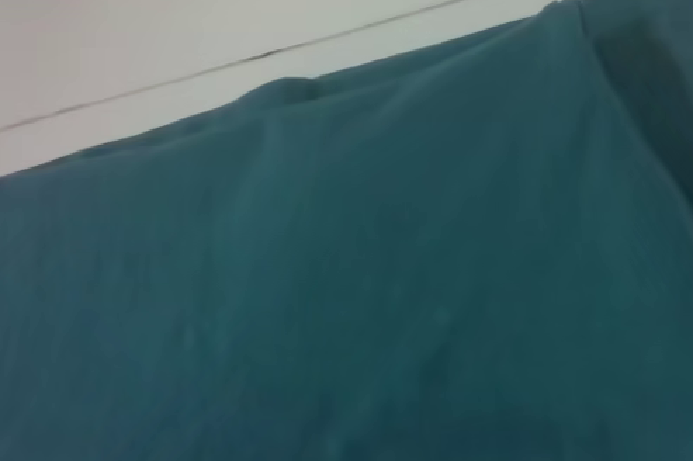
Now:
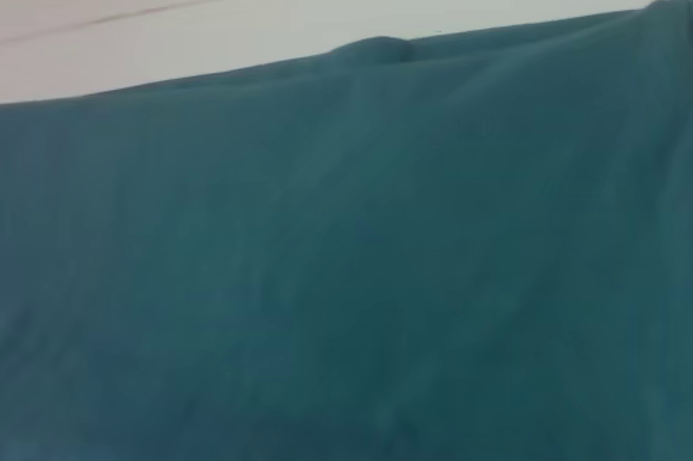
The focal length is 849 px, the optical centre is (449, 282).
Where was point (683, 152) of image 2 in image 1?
[612, 235]
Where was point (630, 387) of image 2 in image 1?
out of view
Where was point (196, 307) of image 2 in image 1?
[115, 448]
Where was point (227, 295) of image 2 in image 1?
[147, 433]
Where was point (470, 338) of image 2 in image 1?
out of view
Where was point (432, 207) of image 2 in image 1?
[356, 315]
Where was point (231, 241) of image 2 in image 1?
[147, 369]
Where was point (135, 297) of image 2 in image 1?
[50, 442]
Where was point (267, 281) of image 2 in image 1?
[189, 414]
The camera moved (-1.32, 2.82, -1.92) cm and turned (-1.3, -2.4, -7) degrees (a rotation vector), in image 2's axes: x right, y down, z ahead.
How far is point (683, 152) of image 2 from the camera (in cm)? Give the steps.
Match in image 1: (612, 235)
Lens distortion: small
Corrected for the turn = (612, 235) rotated by (1.3, 2.4, 7) degrees = (655, 238)
Shift in y = 238 - 152 = 86 px
Pixels from centre = 238 - 282 = -44 px
Depth = (focal length * move down - pixels from centre * move ahead) / shift = (849 * 2.82 - (-44) * (-1.92)) / 86 = (2394.18 - 84.48) / 86 = 2309.7 / 86 = 26.9 cm
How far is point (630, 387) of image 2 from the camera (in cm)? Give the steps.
Match in image 1: out of view, so can't triangulate
Depth by eye: about 24.0 cm
